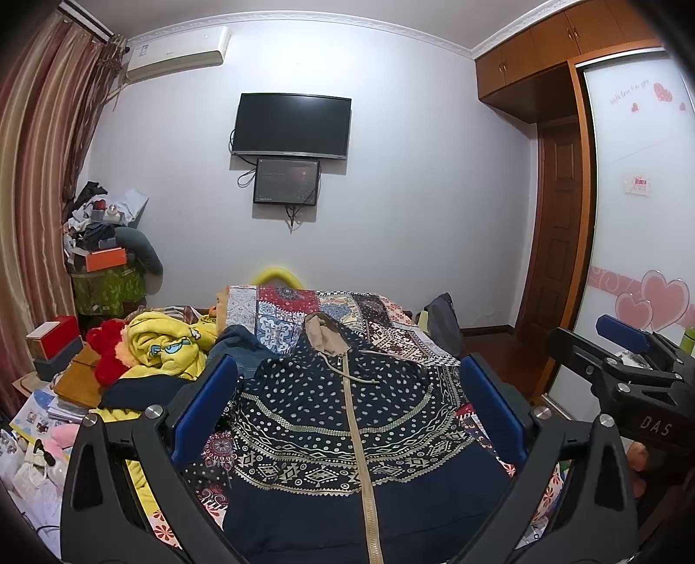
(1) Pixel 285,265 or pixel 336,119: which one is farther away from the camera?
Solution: Pixel 285,265
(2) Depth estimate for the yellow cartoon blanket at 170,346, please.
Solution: 543 mm
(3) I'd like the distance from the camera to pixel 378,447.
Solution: 372 mm
